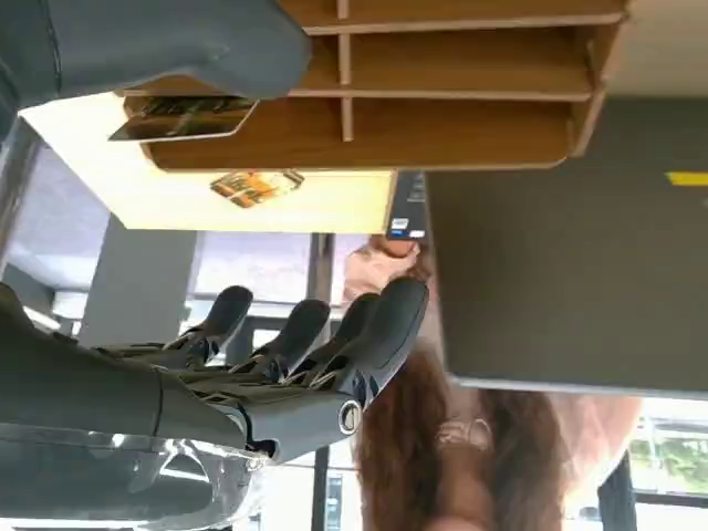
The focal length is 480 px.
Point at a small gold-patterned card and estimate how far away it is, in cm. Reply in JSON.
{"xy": [256, 184], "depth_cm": 50.4}
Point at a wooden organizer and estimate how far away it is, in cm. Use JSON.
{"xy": [460, 77], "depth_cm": 19.9}
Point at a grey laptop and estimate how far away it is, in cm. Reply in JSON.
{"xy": [593, 245], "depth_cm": 23.7}
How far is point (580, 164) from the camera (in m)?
0.28
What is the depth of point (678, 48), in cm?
30.3
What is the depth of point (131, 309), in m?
1.02
